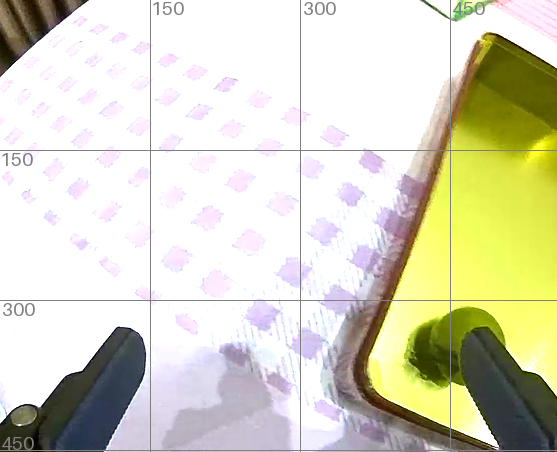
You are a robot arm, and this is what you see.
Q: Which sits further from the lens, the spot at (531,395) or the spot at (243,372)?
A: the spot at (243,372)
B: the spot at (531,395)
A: A
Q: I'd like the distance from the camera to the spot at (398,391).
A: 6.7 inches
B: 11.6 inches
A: A
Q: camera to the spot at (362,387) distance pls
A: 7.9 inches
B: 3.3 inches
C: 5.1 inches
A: C
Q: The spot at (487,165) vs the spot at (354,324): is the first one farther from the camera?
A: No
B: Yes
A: B
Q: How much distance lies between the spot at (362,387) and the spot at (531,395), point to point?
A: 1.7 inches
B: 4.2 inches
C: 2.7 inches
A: C
